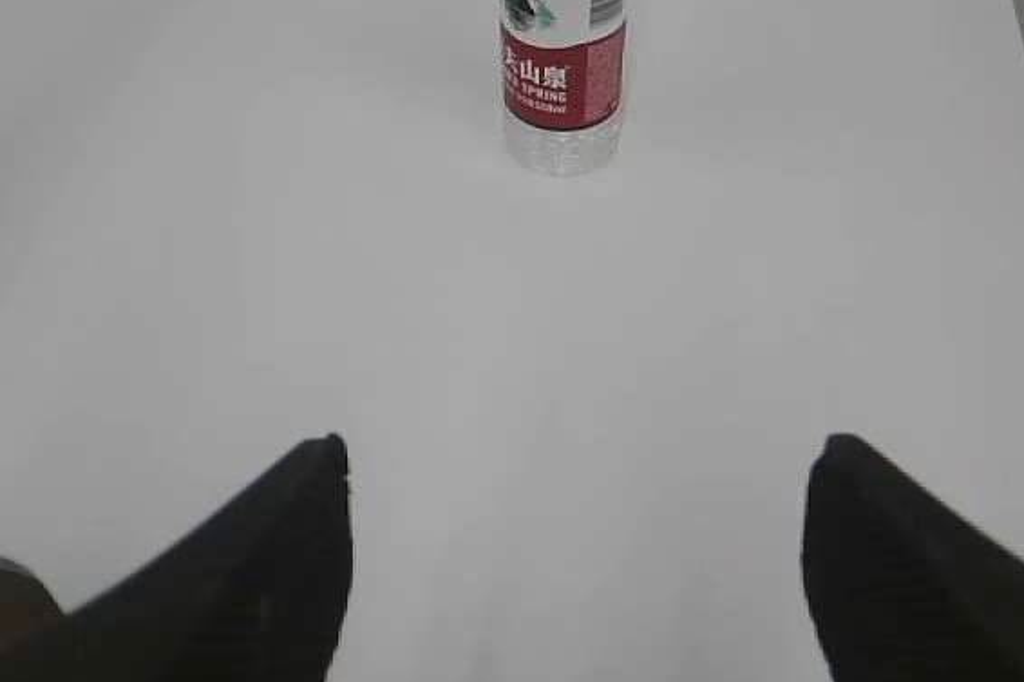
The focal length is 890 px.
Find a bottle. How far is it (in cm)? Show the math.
Location: (563, 33)
Endpoints: (500, 27), (625, 27)
Size in pixels = 625 − 500 = 125 px
True size ≈ 6.0 cm
Depth = focal length × true size ÷ size in pixels = 890 × 6.0 ÷ 125 = 42.7 cm
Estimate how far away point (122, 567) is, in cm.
34.2
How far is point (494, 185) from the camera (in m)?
0.477
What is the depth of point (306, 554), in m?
0.096
